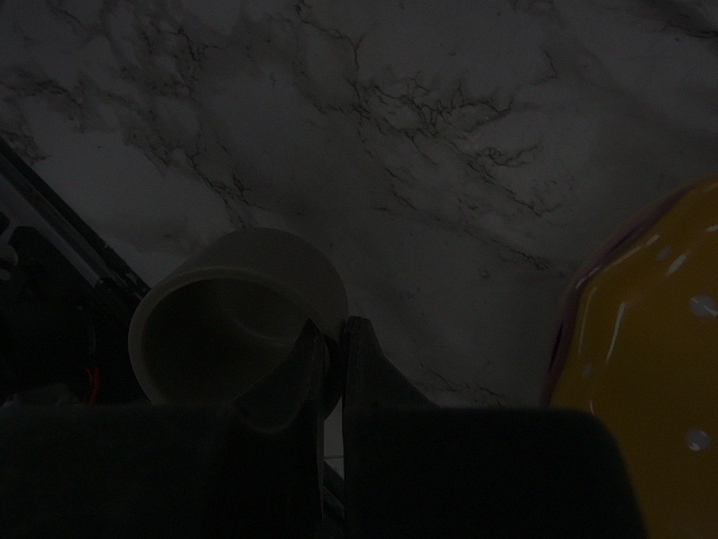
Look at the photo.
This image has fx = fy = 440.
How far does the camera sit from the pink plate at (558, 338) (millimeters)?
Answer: roughly 186 mm
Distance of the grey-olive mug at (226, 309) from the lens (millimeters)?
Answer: roughly 165 mm
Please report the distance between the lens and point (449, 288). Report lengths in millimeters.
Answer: roughly 240 mm
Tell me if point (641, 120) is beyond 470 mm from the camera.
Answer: no
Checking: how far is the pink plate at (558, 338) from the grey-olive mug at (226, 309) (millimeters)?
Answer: roughly 137 mm
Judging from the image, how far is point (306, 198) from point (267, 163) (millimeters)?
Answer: roughly 36 mm
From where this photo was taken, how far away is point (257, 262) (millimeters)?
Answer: roughly 122 mm
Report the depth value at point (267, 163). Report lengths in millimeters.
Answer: roughly 276 mm
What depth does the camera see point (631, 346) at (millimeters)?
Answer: roughly 173 mm
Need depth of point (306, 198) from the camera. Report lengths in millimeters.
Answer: roughly 268 mm
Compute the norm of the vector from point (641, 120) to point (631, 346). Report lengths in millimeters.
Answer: roughly 109 mm
